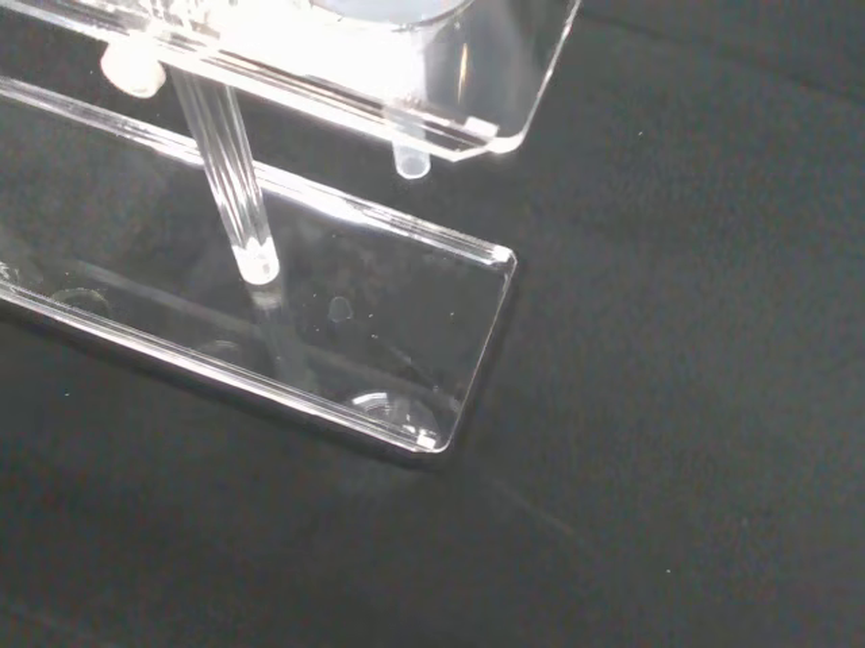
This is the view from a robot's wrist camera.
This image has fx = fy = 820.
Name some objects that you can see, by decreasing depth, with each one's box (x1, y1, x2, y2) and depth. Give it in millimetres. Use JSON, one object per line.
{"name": "clear acrylic rack", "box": [0, 0, 577, 455], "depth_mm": 348}
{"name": "clear plastic tube", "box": [172, 69, 280, 286], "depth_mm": 248}

